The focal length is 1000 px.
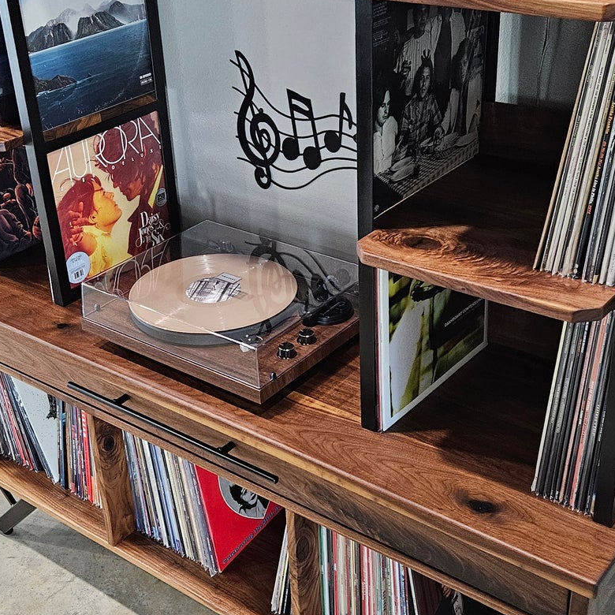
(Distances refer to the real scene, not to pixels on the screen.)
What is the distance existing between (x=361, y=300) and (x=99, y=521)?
0.90m

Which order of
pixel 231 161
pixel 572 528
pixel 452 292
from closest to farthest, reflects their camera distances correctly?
pixel 572 528 → pixel 452 292 → pixel 231 161

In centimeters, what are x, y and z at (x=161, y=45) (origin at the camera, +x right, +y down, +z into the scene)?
(-27, -48, 183)

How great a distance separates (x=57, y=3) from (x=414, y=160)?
2.21 feet

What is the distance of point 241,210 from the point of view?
6.28 ft

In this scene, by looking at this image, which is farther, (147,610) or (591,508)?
(147,610)

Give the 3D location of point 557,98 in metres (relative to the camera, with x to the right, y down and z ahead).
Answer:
(0.35, -0.29, 1.43)

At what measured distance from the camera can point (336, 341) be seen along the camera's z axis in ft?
5.31

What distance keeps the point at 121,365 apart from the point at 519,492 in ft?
2.23

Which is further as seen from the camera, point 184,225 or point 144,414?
point 184,225

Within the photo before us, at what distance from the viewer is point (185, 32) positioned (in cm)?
180

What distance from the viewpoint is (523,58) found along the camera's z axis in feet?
4.69

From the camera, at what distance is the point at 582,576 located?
3.90ft

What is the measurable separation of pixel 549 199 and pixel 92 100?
2.75 ft

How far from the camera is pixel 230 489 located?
5.78 ft

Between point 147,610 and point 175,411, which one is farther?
point 147,610

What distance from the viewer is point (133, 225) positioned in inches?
74.8

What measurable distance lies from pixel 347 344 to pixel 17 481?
0.84m

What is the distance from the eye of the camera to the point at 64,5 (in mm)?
1621

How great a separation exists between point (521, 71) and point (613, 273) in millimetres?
417

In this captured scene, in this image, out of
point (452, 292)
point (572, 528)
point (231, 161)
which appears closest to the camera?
point (572, 528)

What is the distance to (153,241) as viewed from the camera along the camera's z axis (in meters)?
1.96

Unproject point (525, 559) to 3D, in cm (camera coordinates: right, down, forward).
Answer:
(26, 31, 123)
